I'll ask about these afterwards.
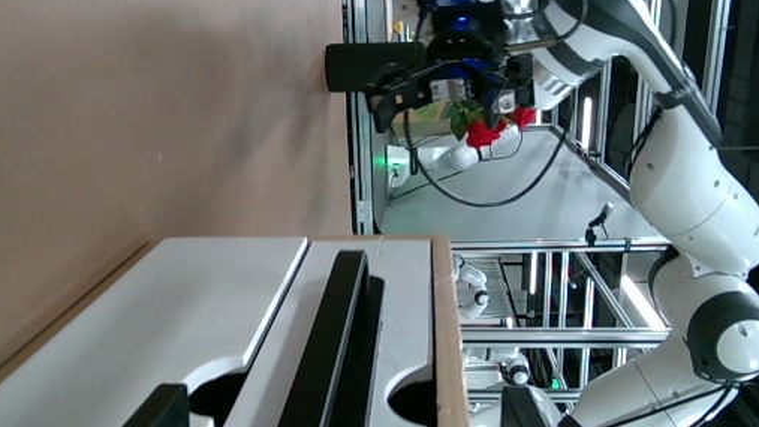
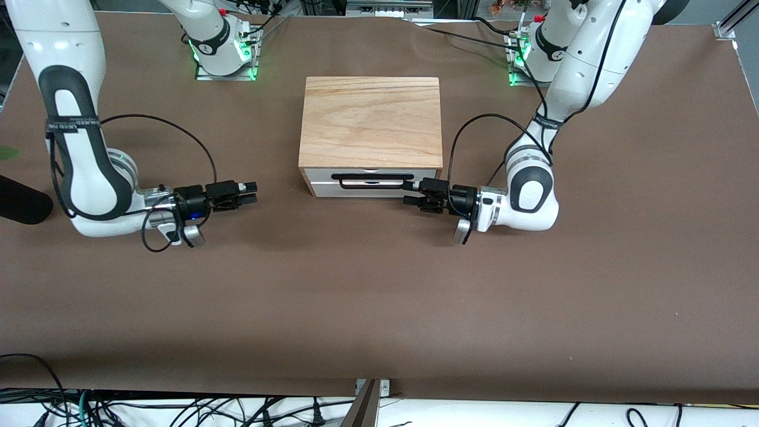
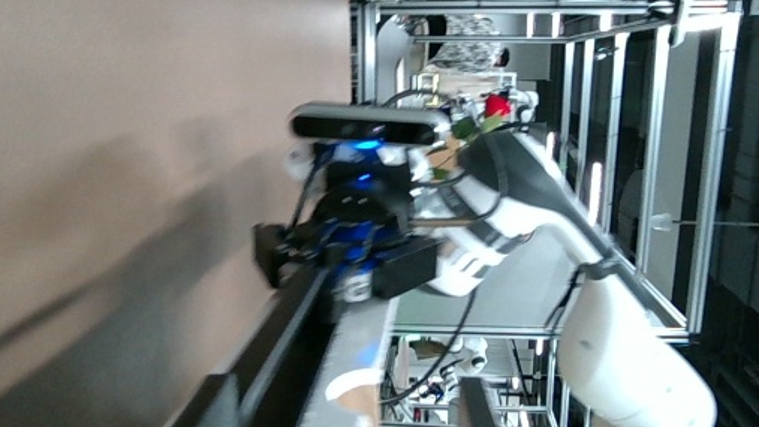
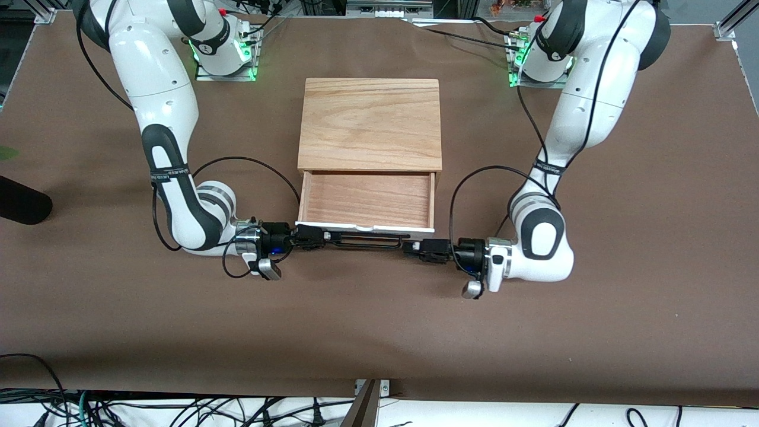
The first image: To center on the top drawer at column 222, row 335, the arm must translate left.
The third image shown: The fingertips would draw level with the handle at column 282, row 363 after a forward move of 5.3 centimetres.
